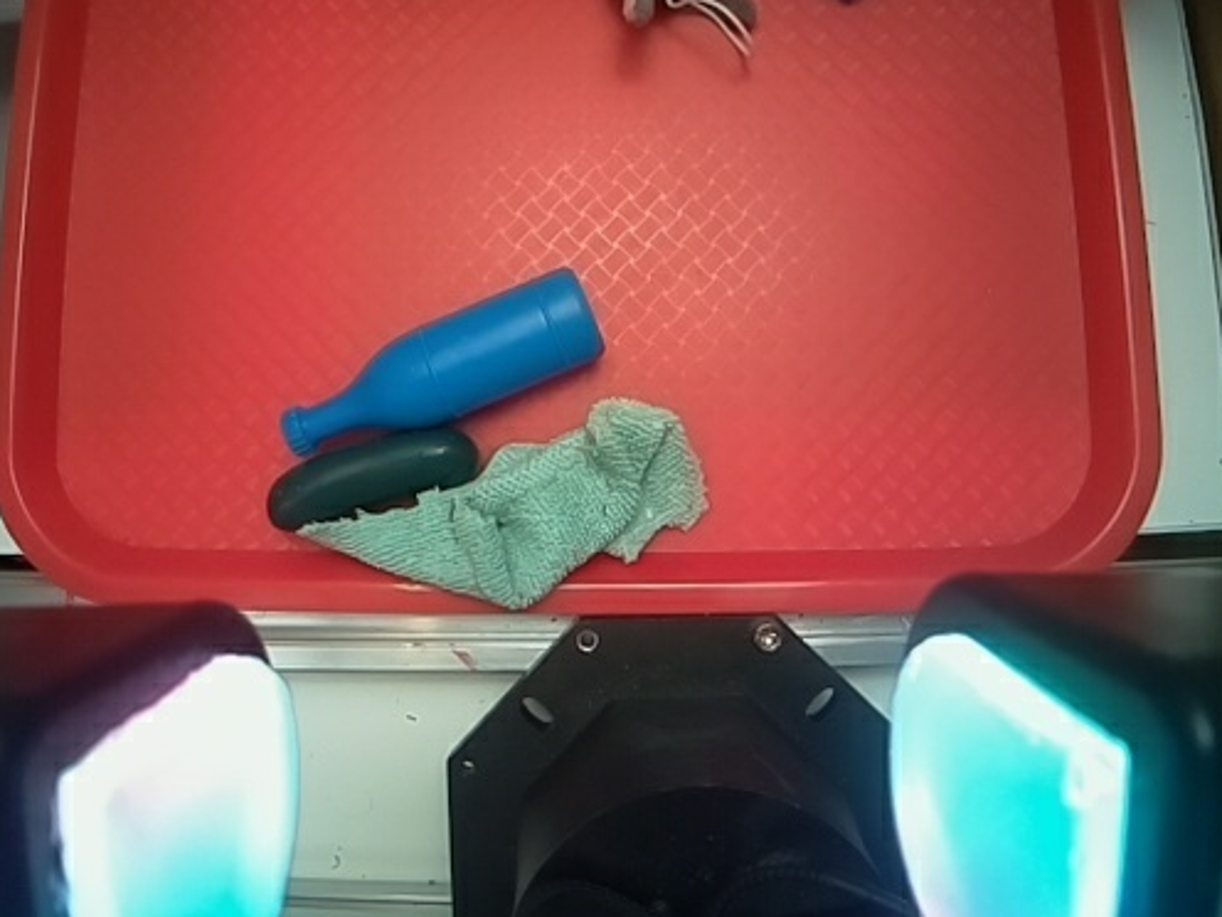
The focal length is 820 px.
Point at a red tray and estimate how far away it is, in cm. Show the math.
Location: (67, 200)
Edge pixels: (6, 200), (1139, 200)
Apparent size = 1139 - 6 = 1133 px
Real size ~ 42.0 cm
Depth = focal length * real size / apparent size = 820 * 42.0 / 1133 = 30.4 cm
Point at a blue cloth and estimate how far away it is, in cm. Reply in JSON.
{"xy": [535, 509], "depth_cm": 27.1}
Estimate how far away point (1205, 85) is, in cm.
30.0
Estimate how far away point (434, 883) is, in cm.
28.0
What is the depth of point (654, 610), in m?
0.272
